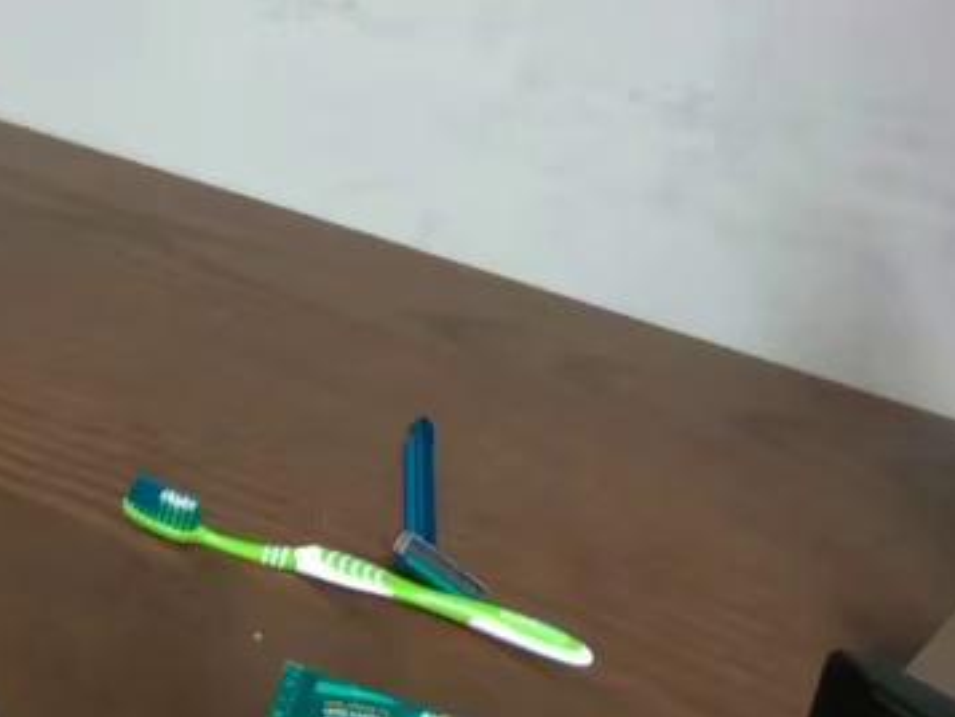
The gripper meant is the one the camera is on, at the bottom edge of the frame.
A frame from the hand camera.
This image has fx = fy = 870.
Relative to the gripper, the toothbrush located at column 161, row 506 is on the left.
The depth of the toothbrush is 12.9 inches.
